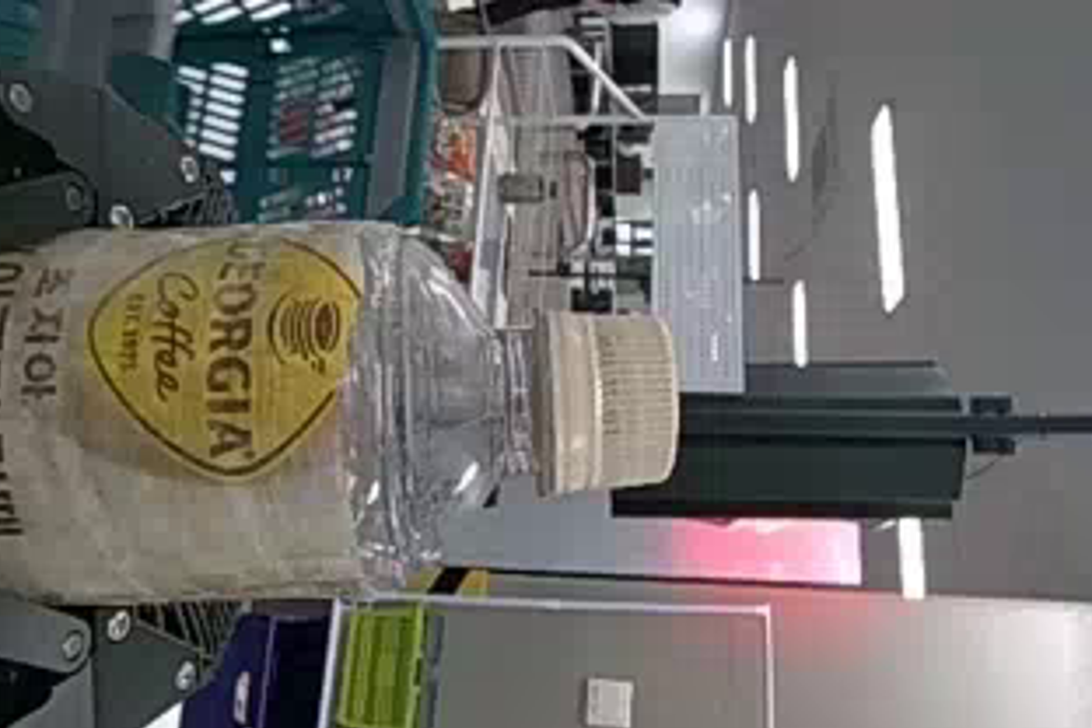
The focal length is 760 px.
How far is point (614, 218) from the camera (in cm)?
964.6
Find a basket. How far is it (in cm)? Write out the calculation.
Location: (390, 649)
Edge pixels: (345, 667), (432, 677)
Apparent span = √((432 - 345)² + (677 - 667)²) = 88 px
Real span ≈ 22.4 cm
Distance = focal length · real span / apparent span = 760 · 22.4 / 88 = 193.5 cm
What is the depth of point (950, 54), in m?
3.930
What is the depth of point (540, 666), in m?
2.181
